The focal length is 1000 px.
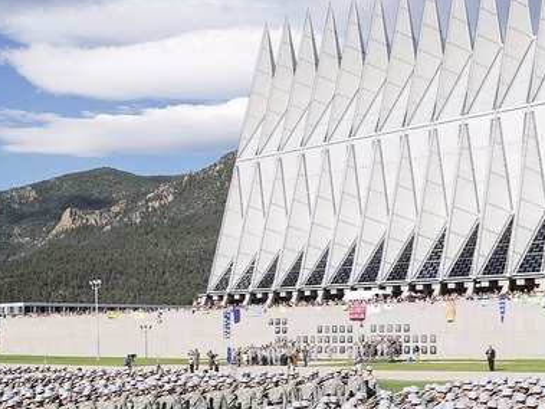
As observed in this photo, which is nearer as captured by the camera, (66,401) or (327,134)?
(66,401)

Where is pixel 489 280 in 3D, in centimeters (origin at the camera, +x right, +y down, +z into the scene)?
(1260, 440, 5857)

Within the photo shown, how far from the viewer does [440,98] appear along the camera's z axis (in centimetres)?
6869

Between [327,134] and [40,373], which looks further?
[327,134]

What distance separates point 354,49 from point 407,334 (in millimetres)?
32745

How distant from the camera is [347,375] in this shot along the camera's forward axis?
27.5 meters

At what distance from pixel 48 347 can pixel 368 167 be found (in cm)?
2672

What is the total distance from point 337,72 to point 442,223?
19.8 meters

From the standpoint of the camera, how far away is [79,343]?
229 ft

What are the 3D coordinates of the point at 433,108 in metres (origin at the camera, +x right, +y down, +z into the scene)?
(10.86, -6.43, 68.64)

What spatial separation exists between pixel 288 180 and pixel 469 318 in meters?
31.1

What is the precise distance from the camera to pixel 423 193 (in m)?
66.1

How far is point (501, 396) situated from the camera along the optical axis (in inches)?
636

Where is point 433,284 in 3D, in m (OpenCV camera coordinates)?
(9.86, 4.90, 61.67)

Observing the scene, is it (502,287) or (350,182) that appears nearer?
(502,287)

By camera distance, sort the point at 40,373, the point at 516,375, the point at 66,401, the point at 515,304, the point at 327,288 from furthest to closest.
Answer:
the point at 327,288 > the point at 515,304 > the point at 516,375 > the point at 40,373 > the point at 66,401

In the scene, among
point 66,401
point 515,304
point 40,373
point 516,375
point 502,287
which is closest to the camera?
point 66,401

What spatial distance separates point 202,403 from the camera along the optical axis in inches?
807

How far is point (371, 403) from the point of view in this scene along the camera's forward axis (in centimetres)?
1605

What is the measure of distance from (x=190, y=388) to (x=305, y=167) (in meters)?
56.5

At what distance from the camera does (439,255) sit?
209ft

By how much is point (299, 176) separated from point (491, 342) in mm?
30340

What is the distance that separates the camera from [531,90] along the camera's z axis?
2439 inches
